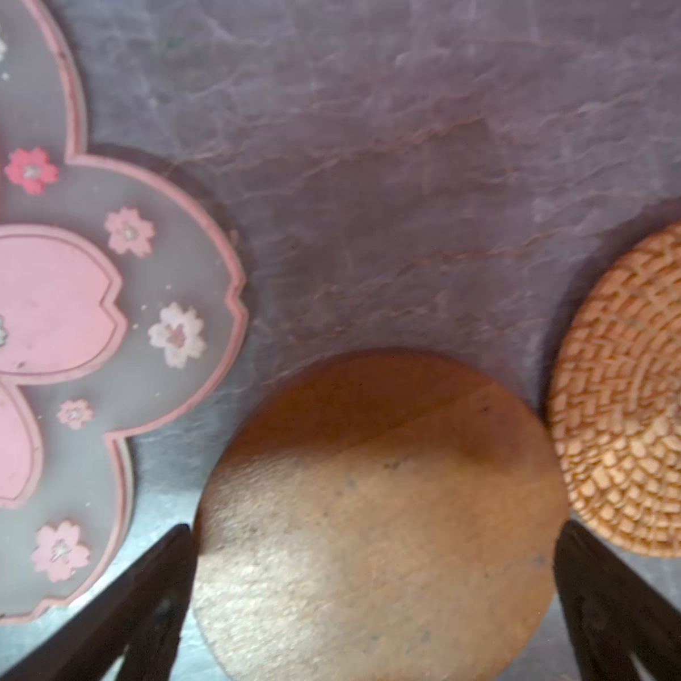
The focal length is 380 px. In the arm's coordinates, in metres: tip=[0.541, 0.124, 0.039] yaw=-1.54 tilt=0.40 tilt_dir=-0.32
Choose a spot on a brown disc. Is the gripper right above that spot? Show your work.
Brown disc: pixel (380, 449)
Going straight down, the gripper lands at: (365, 525)
Gap right in the image ≈ 0.004 m
Gap up in the image ≈ 0.020 m
Image right, in the arm's axes = (cos(yaw), sin(yaw)) = (cos(-1.54), sin(-1.54)) = (0.031, -1.000)
Image up, in the arm's axes = (-sin(yaw), cos(yaw)) = (1.000, 0.031)
Move = gap right × image right + gap up × image up = 0.004 × (0.031, -1.000) + 0.020 × (1.000, 0.031) = (0.020, -0.003) m
Target = tip + move = (0.541, 0.124) + (0.020, -0.003) = (0.561, 0.121) m
Length of the move = √(0.020² + (-0.003)²) = 0.02022 m
Lined up (within 0.02 m)? 0.02022 ≥ 0.02, so no
